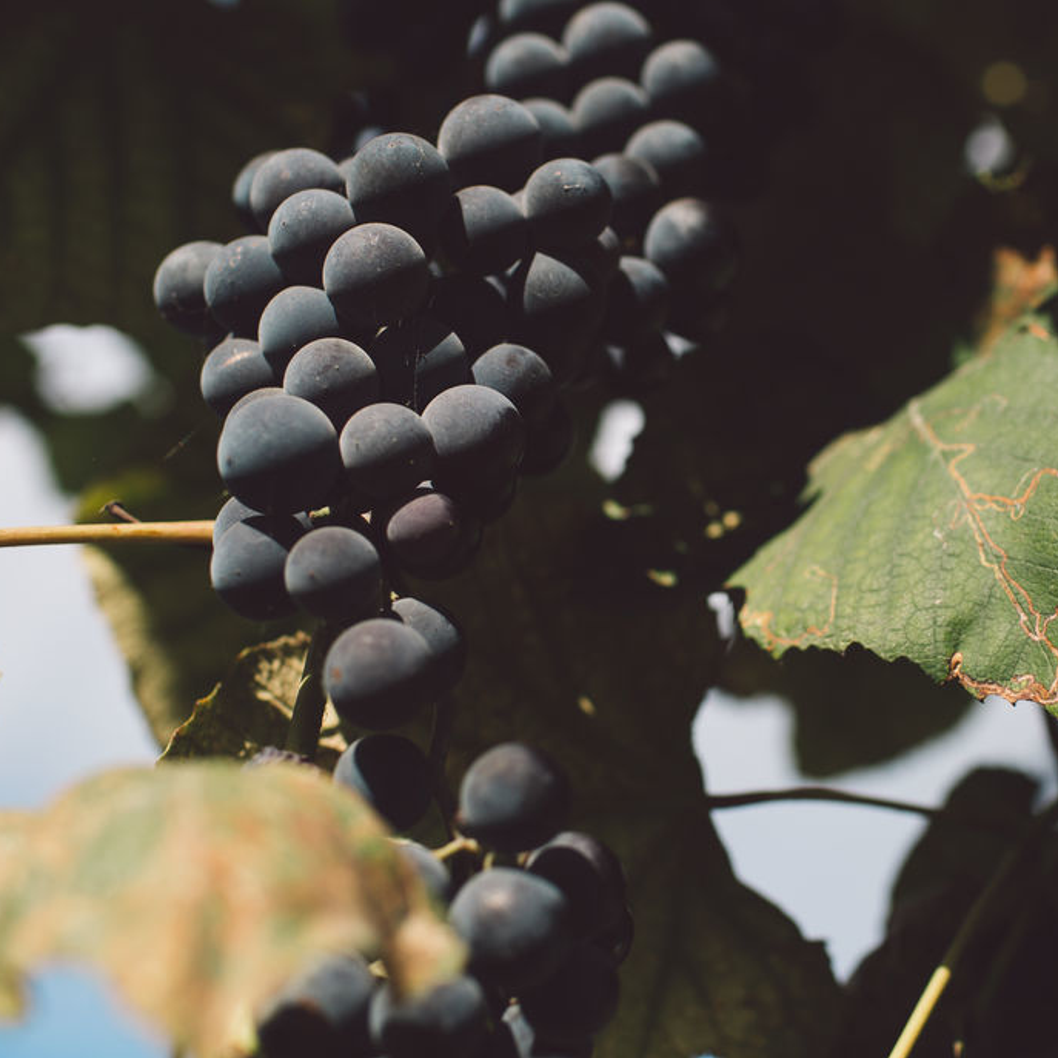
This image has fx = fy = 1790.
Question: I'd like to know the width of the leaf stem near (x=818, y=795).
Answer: 0.003 metres.

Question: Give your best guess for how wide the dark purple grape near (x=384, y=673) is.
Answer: 0.016 metres.

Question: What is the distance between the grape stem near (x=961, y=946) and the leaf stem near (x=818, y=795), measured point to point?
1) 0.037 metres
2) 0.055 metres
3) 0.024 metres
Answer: 2) 0.055 metres

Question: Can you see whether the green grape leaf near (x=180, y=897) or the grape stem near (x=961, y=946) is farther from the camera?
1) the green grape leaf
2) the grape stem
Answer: 2) the grape stem

